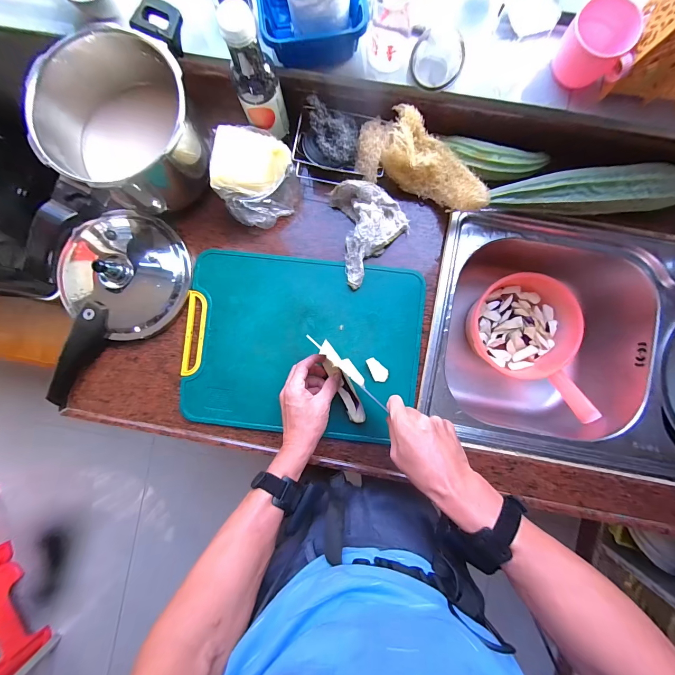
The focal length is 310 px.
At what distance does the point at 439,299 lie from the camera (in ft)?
1.783

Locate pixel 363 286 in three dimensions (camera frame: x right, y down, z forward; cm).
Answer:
(4.4, -8.8, 53.2)

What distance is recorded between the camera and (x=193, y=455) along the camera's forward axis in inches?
77.39

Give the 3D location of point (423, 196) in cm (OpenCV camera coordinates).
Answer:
(14.6, -23.8, 52.3)

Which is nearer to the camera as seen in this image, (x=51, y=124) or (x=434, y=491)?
(x=434, y=491)

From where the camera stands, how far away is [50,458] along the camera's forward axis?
5.045ft

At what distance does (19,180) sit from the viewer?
0.669 metres

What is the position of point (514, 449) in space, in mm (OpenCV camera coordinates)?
(306, 193, 538)

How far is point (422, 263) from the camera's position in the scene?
537 millimetres

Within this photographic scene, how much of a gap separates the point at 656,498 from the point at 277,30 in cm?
94.2

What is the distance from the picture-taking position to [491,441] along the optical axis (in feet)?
1.748

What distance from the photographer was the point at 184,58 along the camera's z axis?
456 mm

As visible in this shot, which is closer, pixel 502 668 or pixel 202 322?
pixel 502 668

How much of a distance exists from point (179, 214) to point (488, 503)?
628mm

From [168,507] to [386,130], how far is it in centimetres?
219.8

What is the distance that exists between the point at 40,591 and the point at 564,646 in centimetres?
226.7

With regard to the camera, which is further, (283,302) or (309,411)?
(283,302)

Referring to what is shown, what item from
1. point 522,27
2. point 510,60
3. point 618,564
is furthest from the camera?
point 618,564

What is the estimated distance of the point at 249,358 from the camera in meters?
0.535

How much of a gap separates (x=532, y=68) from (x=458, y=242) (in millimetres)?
267

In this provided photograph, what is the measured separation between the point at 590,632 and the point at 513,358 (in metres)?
0.484

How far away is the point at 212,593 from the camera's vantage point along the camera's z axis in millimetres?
316

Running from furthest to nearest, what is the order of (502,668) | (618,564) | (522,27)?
(618,564), (522,27), (502,668)
